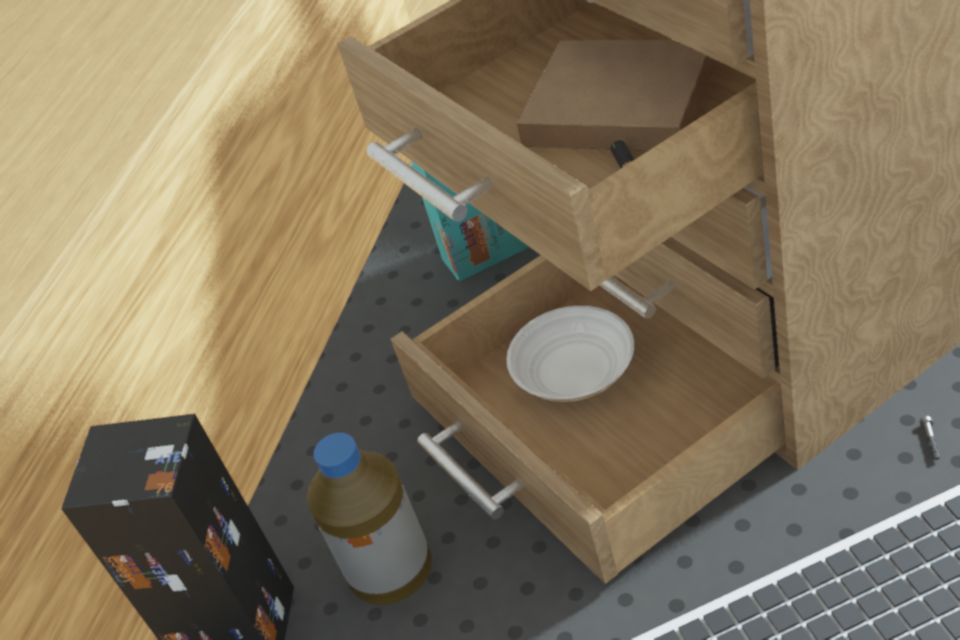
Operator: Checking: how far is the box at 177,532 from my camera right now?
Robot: 79.7 centimeters
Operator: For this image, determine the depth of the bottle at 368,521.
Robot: 86.3 centimeters
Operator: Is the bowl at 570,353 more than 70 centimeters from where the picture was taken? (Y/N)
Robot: Y
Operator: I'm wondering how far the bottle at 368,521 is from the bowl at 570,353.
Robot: 26.8 centimeters
